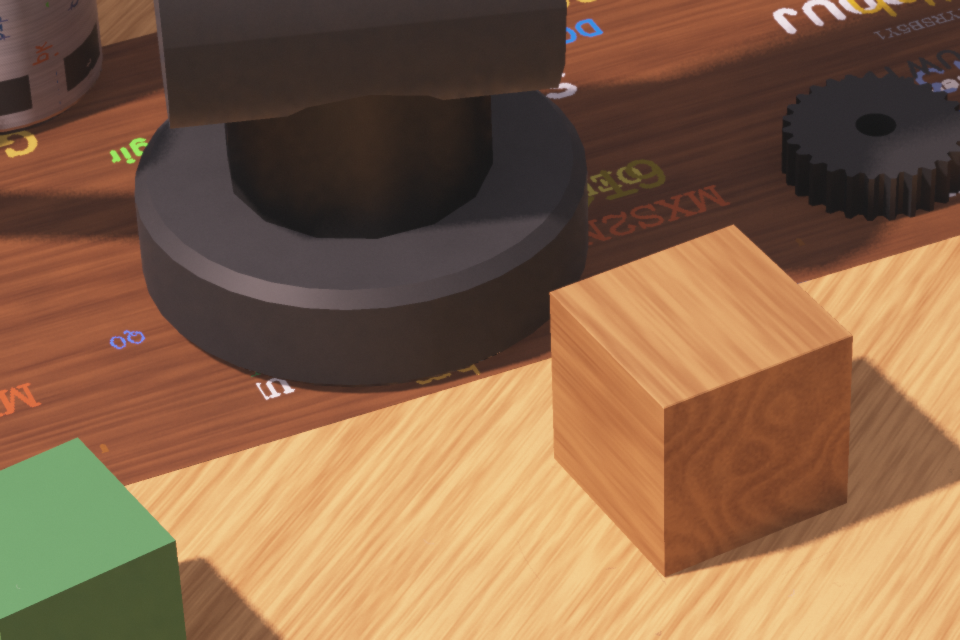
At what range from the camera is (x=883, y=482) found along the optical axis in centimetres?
104.2

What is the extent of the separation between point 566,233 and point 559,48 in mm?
72

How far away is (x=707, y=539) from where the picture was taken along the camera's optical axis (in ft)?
3.326

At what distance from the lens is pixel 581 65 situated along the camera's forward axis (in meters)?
1.210

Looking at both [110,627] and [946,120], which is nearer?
[110,627]

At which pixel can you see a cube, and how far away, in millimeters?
(700, 398), 983 millimeters

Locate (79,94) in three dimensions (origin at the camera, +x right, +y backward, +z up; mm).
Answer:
(-127, -1195, 71)

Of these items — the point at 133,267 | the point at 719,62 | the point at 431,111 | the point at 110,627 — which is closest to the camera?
the point at 110,627

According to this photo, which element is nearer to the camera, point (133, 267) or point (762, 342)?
point (762, 342)

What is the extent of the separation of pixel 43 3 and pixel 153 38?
0.237 ft

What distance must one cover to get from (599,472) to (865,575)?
0.078 meters

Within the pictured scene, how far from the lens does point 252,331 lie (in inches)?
42.30

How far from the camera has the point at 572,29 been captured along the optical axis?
1.227 metres

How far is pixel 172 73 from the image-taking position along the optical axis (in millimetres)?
1025

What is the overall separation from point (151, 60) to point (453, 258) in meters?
0.191

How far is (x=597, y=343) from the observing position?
1.002 meters

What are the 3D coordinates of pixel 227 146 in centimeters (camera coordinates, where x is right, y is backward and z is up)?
(-7.4, -110.3, 5.1)

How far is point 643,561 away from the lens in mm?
1019
